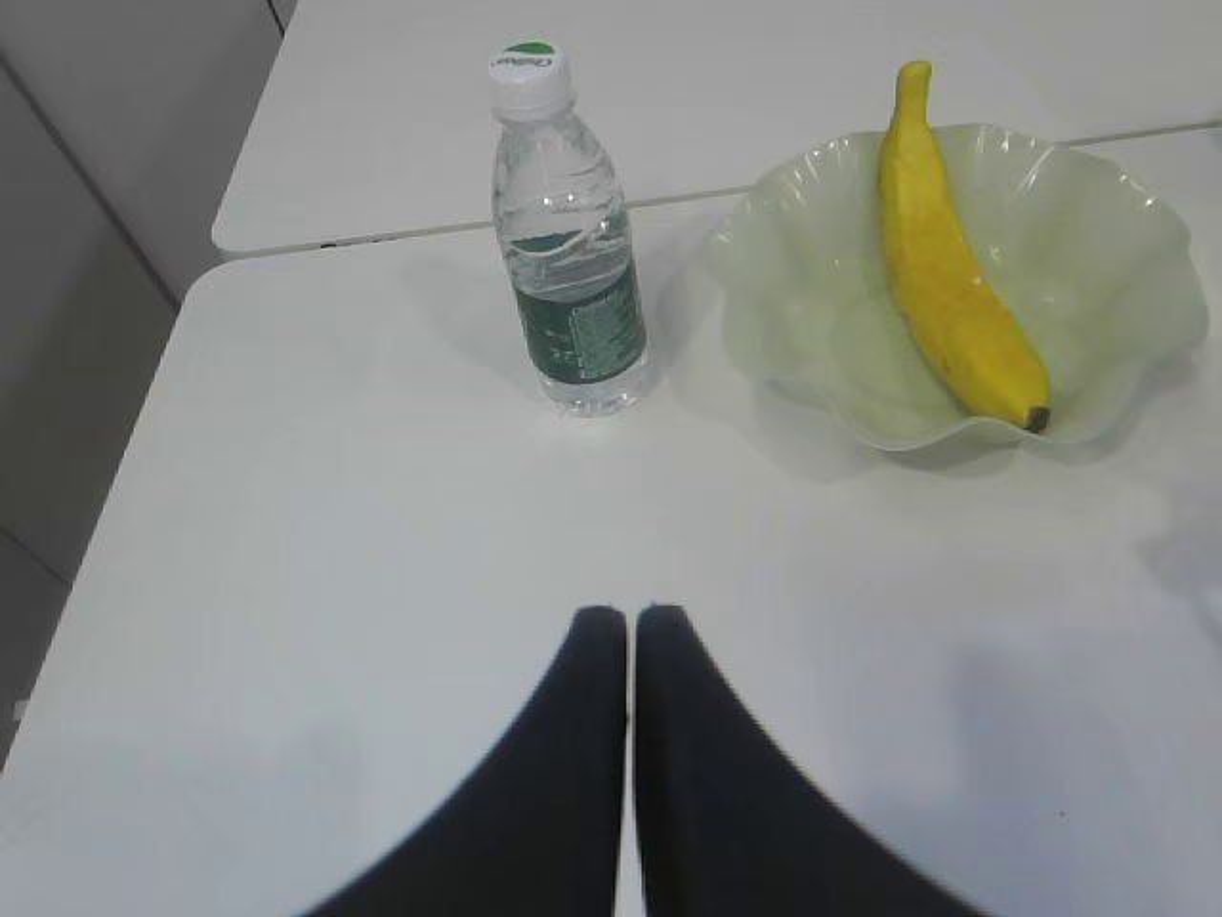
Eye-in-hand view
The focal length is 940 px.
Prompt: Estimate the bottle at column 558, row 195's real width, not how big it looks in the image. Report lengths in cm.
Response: 5.5 cm.

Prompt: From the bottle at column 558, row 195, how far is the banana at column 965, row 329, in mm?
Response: 190 mm.

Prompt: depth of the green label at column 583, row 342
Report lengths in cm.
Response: 42.1 cm.

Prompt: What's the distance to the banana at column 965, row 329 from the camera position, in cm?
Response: 42.0 cm.

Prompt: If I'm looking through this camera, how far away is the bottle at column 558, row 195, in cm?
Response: 37.7 cm.

